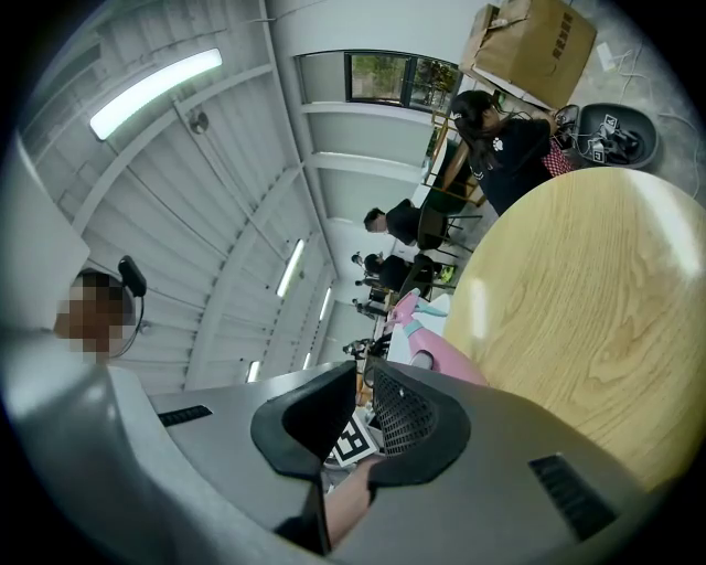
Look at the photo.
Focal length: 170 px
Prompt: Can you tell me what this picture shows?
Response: A wide-angle, sideways view from a gripper shows a round table with a pink spray bottle near it, in a large white-walled room where several people are sitting or working.

Prompt: Does the camera see the spot at pixel (317, 152) from a shorter distance than the bottle @ (441, 359)? (yes/no)
Response: No.

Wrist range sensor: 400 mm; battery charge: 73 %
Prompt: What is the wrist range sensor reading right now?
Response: The wrist range sensor reads 400 mm.

Prompt: what is distance of the spot at pixel (412, 242) to the camera
(Unit: centimeters)
Response: ~166cm.

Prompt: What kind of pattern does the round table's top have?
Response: Light wood grain

Prompt: Next, the distance between the spot at pixel (232, 343) and the bottle @ (441, 359). (Unit: centimeters)
Response: ~287cm.

Prompt: Compute the depth of the spot at pixel (313, 172) in camera coordinates. (Unit: centimeters)
Response: ~271cm.

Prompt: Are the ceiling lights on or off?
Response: The ceiling lights are on.

